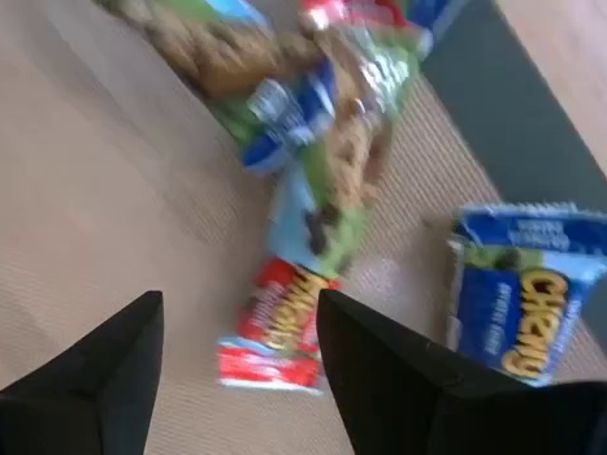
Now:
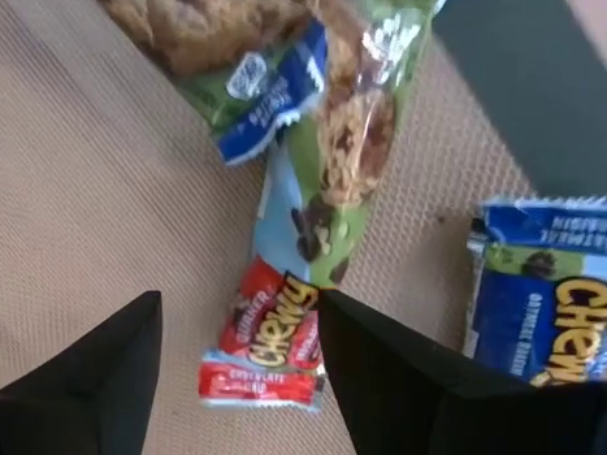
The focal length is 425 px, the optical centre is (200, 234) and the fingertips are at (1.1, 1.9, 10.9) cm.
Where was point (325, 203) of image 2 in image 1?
[332, 206]
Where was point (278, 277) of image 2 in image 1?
[290, 268]
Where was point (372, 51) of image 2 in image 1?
[370, 82]
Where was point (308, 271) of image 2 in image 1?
[316, 262]
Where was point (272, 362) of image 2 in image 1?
[282, 345]
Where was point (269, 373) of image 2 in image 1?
[279, 357]
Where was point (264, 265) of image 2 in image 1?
[277, 259]
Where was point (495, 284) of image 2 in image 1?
[472, 276]
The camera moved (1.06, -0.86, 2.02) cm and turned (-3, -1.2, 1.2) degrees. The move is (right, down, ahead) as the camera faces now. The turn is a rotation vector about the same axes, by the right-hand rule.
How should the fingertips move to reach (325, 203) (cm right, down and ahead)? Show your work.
Same point in image 1: (332, 206)
Lens distortion: small
Corrected for the turn = (332, 206) rotated by (3, 1.2, -1.2) degrees = (342, 180)
Disparity in y = 180 - 203 = -23 px
Pixels from centre = 180 - 234 = -54 px
Depth = (focal length * move down - pixels from centre * move ahead) / disparity = (425 * (-0.86) - (-54) * 2.02) / (-23) = (-365.5 - (-109.08)) / (-23) = -256.42 / (-23) = 11.1 cm
Right of the camera = (x - centre x) * depth / focal length = (325 - 200) * 11.1 / 425 = 3.3 cm
Down from the camera = (y - centre y) * depth / focal length = (203 - 234) * 11.1 / 425 = -0.8 cm
Offset = (right, down, depth) - fingertips = (3.3, -0.8, 11.1) - (1.1, 1.9, 10.9) = (2.2, -2.7, 0.2) cm
Between the fingers? no
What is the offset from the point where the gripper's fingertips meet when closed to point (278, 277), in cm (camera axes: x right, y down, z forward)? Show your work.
Same point in image 1: (290, 268)
Lens distortion: small
Corrected for the turn = (290, 268) rotated by (3, 1.2, -1.2) degrees = (300, 244)
Disparity in y = 244 - 277 = -33 px
Pixels from centre = 244 - 234 = 10 px
Depth = (focal length * move down - pixels from centre * move ahead) / disparity = (425 * (-0.86) - 10 * 2.02) / (-33) = (-365.5 - 20.2) / (-33) = -385.7 / (-33) = 11.7 cm
Right of the camera = (x - centre x) * depth / focal length = (278 - 200) * 11.7 / 425 = 2.1 cm
Down from the camera = (y - centre y) * depth / focal length = (277 - 234) * 11.7 / 425 = 1.2 cm
Offset = (right, down, depth) - fingertips = (2.1, 1.2, 11.7) - (1.1, 1.9, 10.9) = (1.0, -0.7, 0.8) cm
Between the fingers? maybe
